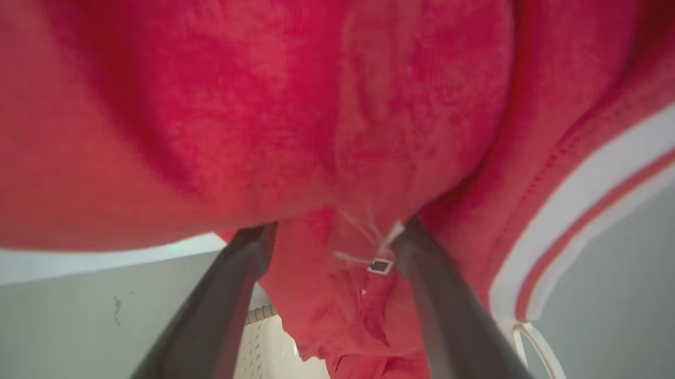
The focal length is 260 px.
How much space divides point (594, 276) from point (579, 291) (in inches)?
1.42

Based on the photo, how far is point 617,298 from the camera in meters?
0.383

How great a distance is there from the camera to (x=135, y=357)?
35.0 cm

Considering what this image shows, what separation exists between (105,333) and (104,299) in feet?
0.153

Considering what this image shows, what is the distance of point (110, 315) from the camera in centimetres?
35.8

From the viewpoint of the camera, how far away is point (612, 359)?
14.49 inches

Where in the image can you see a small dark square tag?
[379,266]

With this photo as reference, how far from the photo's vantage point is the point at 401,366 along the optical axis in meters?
0.282

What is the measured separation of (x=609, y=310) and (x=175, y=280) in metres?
0.638

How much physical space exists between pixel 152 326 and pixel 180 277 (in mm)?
75

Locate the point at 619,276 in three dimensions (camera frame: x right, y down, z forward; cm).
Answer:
(43.6, 13.5, 38.9)

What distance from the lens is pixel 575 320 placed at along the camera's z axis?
1.241 feet

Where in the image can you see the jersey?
(317, 132)

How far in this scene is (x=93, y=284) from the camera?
1.190ft

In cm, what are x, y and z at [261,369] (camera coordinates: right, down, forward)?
(-9.9, 23.5, 34.4)

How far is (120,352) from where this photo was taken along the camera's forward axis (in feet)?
1.153
